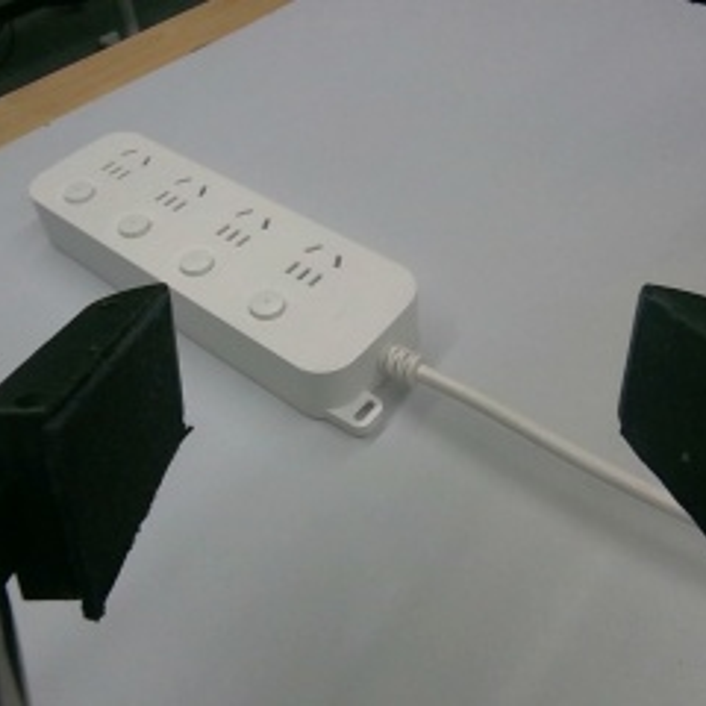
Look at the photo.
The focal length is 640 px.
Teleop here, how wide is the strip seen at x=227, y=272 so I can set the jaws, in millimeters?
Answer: 76 millimeters
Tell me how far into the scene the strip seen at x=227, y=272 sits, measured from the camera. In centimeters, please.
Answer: 27.2 centimeters
